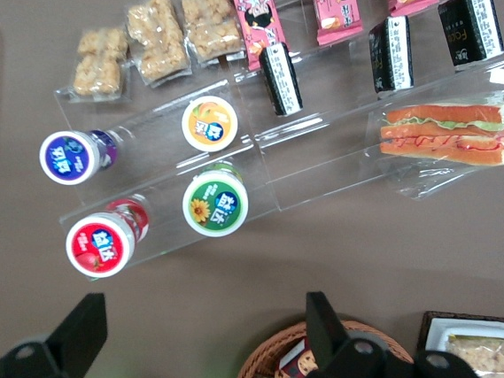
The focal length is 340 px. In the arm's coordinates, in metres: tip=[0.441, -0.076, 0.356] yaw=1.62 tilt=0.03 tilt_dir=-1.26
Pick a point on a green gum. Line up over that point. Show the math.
Green gum: pixel (217, 201)
Going straight down, the gripper lands at: (224, 220)
Offset right in the picture ≈ -0.005 m
Offset up in the picture ≈ 0.016 m
Picture right, in the arm's axes = (cos(yaw), sin(yaw)) = (cos(1.62), sin(1.62)) = (-0.049, 0.999)
Picture up, in the arm's axes = (-sin(yaw), cos(yaw)) = (-0.999, -0.049)
Move = offset right * picture right + offset up * picture up = -0.005 * (-0.049, 0.999) + 0.016 * (-0.999, -0.049) = (-0.016, -0.006) m
Target = tip + move = (0.441, -0.076) + (-0.016, -0.006) = (0.425, -0.082) m
Distance to move = sqrt((-0.016)^2 + (-0.006)^2) = 0.017 m
Lined up to begin with (within 0.02 m)? 0.017 < 0.02, so yes
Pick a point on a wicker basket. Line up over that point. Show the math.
Wicker basket: pixel (298, 355)
Going straight down, the gripper lands at: (224, 220)
Offset right in the picture ≈ 0.093 m
Offset up in the picture ≈ -0.243 m
Picture right, in the arm's axes = (cos(yaw), sin(yaw)) = (cos(1.62), sin(1.62)) = (-0.049, 0.999)
Picture up, in the arm's axes = (-sin(yaw), cos(yaw)) = (-0.999, -0.049)
Move = offset right * picture right + offset up * picture up = 0.093 * (-0.049, 0.999) + (-0.243) * (-0.999, -0.049) = (0.238, 0.105) m
Target = tip + move = (0.441, -0.076) + (0.238, 0.105) = (0.679, 0.029) m
Distance to move = sqrt(0.238^2 + 0.105^2) = 0.260 m
Lined up to begin with (within 0.02 m)? 0.260 >= 0.02, so no
